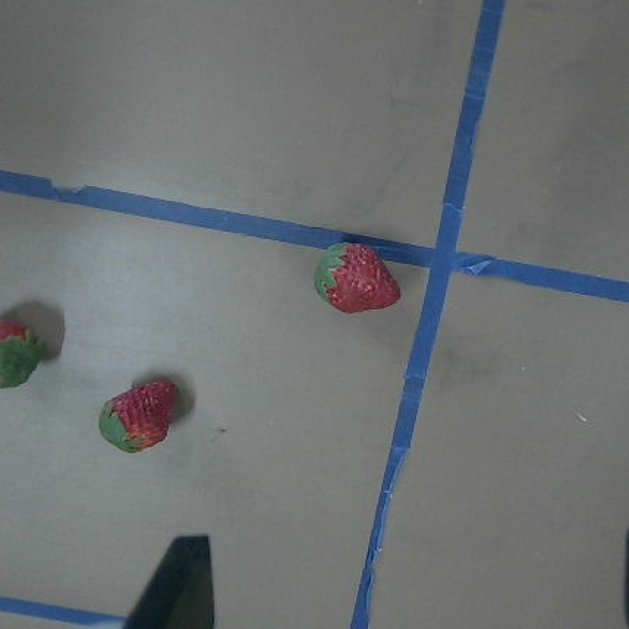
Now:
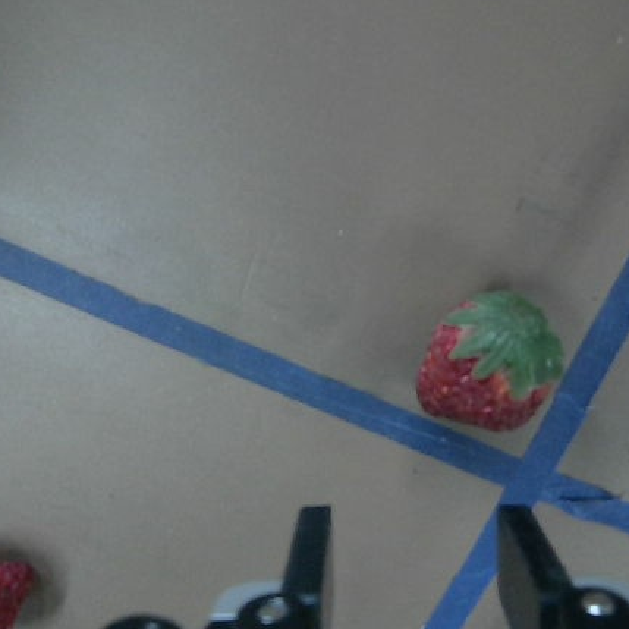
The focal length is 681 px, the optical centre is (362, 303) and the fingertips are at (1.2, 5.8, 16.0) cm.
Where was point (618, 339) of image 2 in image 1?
[467, 165]
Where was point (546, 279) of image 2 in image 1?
[418, 140]
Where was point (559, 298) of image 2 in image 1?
[429, 149]
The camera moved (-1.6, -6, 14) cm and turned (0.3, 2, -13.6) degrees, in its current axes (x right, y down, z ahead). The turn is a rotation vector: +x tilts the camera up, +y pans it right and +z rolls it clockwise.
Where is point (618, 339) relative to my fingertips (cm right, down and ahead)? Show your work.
Match in image 1: (467, 165)
Lens distortion: small
Corrected for the turn = (467, 165) rotated by (-0.3, -2, 13.6) degrees = (472, 195)
Parallax in x = 472 - 618 = -146 px
Pixels from centre = 472 - 362 = 110 px
Depth = (focal length · move right - pixels from centre · move ahead) / parallax = (681 · (-1.6) - 110 · 14) / (-146) = (-1089.6 - 1540) / (-146) = -2629.6 / (-146) = 18.0 cm
Right of the camera = (x - centre x) · depth / focal length = (618 - 362) · 18.0 / 681 = 6.8 cm
Down from the camera = (y - centre y) · depth / focal length = (339 - 303) · 18.0 / 681 = 1.0 cm
From the fingertips = (right, down, depth) - fingertips = (6.8, 1.0, 18.0) - (1.2, 5.8, 16.0) = (5.6, -4.8, 2.0) cm
If I closed now, would that point be between the fingertips? no
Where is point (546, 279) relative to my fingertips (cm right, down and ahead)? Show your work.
Match in image 1: (418, 140)
Lens distortion: small
Corrected for the turn = (418, 140) rotated by (-0.3, -2, 13.6) degrees = (430, 159)
Parallax in y = 159 - 279 = -120 px
Pixels from centre = 159 - 303 = -144 px
Depth = (focal length · move down - pixels from centre · move ahead) / parallax = (681 · (-6) - (-144) · 14) / (-120) = (-4086 - (-2016)) / (-120) = -2070 / (-120) = 17.2 cm
Right of the camera = (x - centre x) · depth / focal length = (546 - 362) · 17.2 / 681 = 4.6 cm
Down from the camera = (y - centre y) · depth / focal length = (279 - 303) · 17.2 / 681 = -0.6 cm
From the fingertips = (right, down, depth) - fingertips = (4.6, -0.6, 17.2) - (1.2, 5.8, 16.0) = (3.4, -6.4, 1.2) cm
If I closed now, would that point be between the fingertips? no
